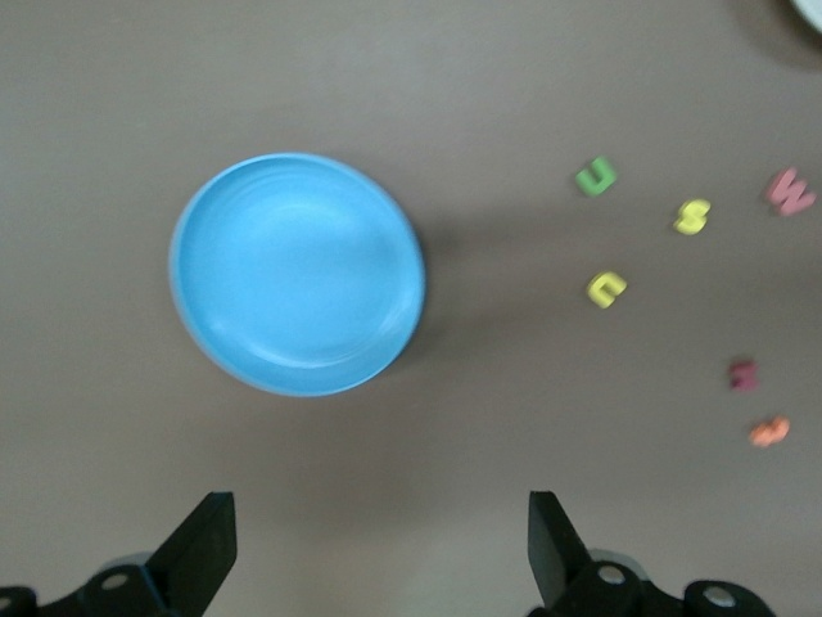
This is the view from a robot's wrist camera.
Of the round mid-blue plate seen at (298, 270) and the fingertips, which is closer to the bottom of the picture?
The fingertips.

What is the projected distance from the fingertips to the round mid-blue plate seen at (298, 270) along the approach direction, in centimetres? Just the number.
25.0

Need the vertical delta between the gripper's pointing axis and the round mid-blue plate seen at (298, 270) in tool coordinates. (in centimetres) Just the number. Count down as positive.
-7.6

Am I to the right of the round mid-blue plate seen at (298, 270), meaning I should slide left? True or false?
True.

